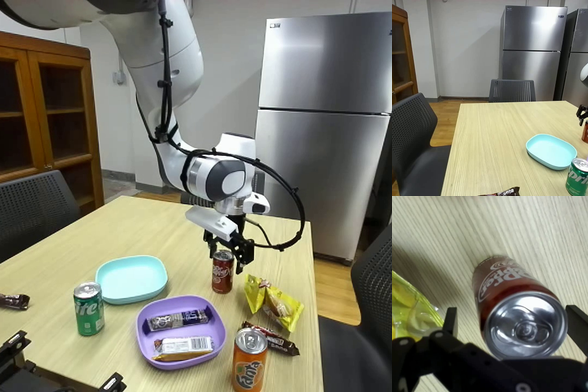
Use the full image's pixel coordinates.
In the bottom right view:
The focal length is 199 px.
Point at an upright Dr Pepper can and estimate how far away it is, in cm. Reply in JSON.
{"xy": [519, 305], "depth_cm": 12.2}
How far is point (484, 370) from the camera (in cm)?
7.8
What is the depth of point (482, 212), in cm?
19.6
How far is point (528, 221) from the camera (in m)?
0.20
